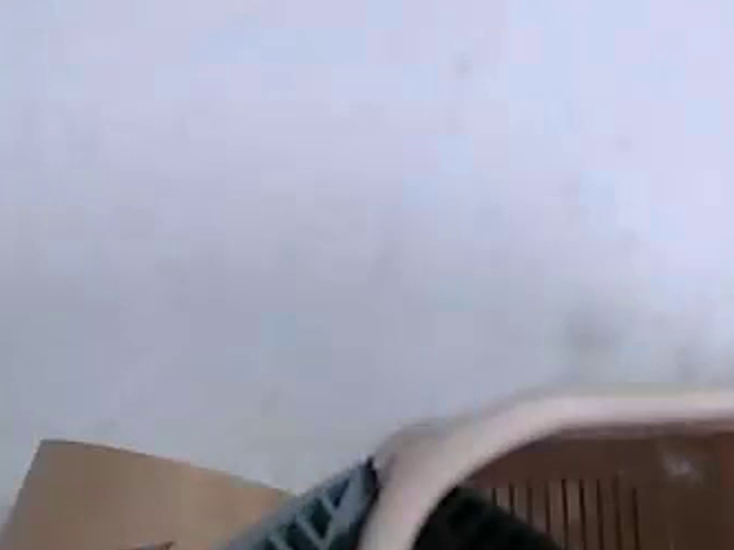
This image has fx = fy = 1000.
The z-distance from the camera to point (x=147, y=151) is 22.5 cm.
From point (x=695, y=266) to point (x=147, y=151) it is 12.5 cm.
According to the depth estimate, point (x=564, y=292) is 22.0 cm from the camera.
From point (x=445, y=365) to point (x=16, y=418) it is 9.2 cm.
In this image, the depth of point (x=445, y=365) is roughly 21.8 cm.
